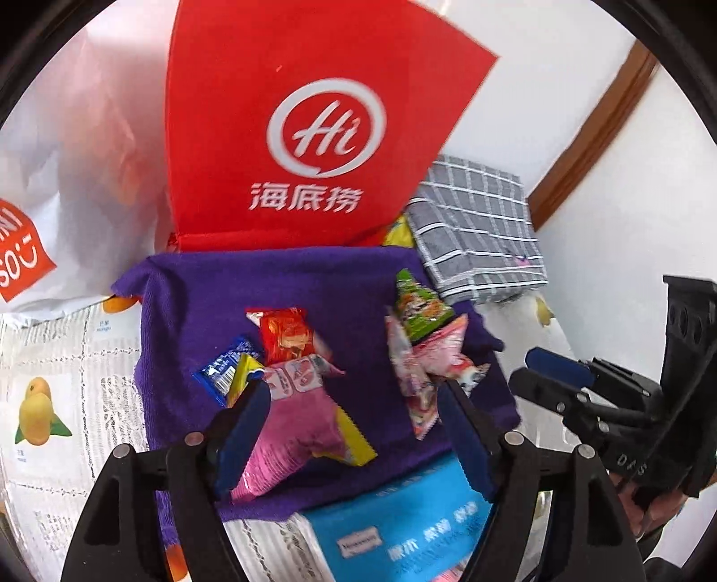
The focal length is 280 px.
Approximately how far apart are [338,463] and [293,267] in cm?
18.0

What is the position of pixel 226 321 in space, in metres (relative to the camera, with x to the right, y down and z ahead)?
(-0.112, 0.009, 0.226)

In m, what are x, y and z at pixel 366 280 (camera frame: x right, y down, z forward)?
(0.014, -0.034, 0.303)

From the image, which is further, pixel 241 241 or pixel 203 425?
pixel 241 241

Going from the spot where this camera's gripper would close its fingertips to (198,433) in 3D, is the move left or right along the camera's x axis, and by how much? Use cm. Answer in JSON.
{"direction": "left", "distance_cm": 4.9}

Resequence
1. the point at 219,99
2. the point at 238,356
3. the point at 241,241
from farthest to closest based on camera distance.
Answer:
1. the point at 241,241
2. the point at 238,356
3. the point at 219,99

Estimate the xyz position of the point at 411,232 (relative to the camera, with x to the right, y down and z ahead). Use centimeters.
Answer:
(6.9, -9.4, 31.5)

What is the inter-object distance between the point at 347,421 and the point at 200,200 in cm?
20.1

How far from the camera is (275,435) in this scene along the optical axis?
0.465ft

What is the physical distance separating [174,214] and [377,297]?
0.217 m

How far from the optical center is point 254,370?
16.7cm

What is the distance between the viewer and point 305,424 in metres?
0.147

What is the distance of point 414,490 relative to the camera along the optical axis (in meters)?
0.153

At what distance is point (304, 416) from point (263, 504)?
7.2 cm

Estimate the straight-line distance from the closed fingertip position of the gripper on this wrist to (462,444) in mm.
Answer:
62

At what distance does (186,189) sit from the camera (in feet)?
0.537

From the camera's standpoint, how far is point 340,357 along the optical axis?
0.817 feet

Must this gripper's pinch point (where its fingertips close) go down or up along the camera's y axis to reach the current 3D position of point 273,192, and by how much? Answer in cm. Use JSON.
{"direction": "up", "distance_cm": 13.0}

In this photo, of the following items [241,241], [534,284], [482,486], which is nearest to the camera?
[482,486]

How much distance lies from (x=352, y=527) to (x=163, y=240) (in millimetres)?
289

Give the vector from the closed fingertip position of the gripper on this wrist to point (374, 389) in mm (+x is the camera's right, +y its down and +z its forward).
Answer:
(20, 37, 112)

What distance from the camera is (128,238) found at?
16.7 centimetres

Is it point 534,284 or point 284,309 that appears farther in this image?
point 534,284

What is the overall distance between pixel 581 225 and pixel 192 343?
750 millimetres

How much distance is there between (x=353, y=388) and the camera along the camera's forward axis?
0.237 meters

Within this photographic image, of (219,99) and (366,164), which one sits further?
(366,164)

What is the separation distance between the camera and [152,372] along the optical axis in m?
0.155
